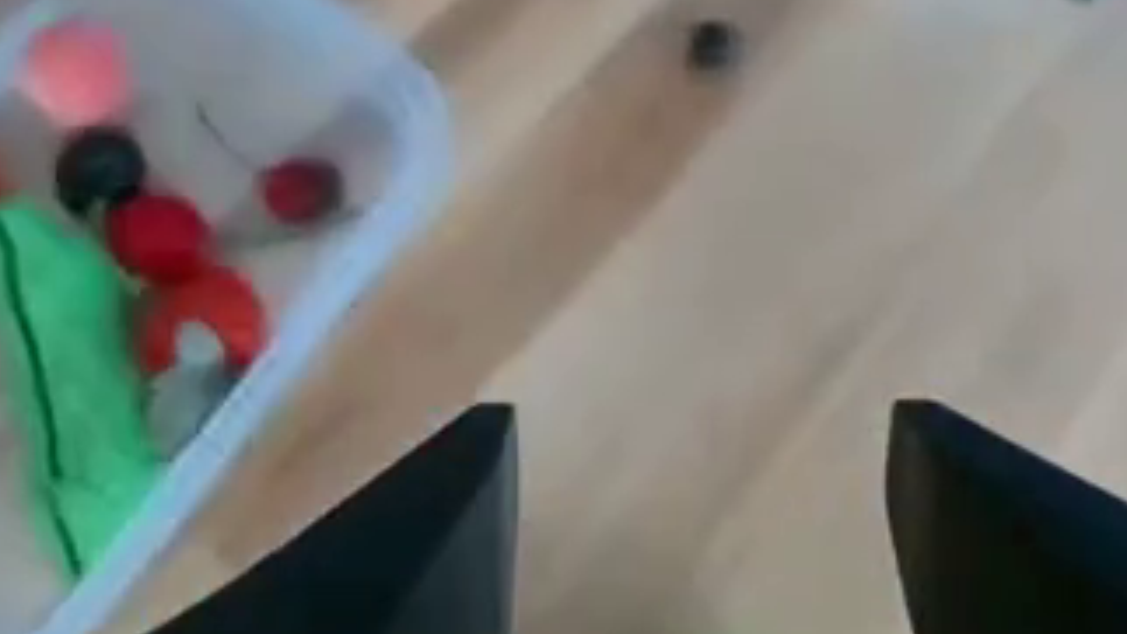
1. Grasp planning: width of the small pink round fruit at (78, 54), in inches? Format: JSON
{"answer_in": 1.1}
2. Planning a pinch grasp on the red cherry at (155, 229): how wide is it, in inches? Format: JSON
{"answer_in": 1.0}
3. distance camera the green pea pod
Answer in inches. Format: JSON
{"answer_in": 11.1}
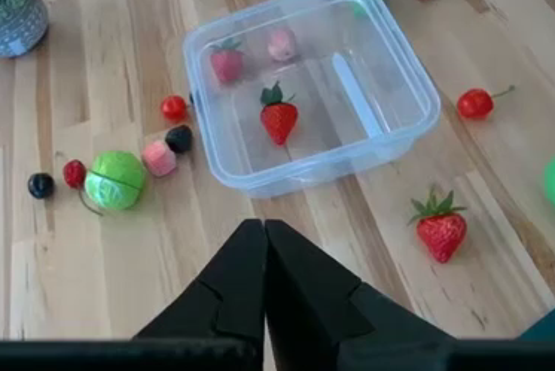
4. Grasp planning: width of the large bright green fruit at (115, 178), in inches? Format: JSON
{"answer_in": 1.7}
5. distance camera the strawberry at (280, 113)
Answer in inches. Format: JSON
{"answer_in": 16.3}
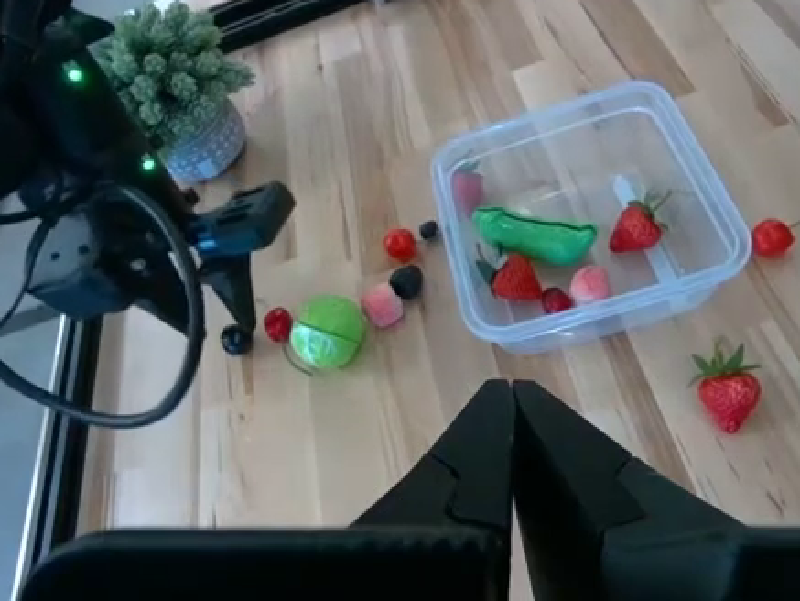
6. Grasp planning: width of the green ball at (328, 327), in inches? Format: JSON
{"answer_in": 1.8}
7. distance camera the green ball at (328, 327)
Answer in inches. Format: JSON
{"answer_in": 15.9}
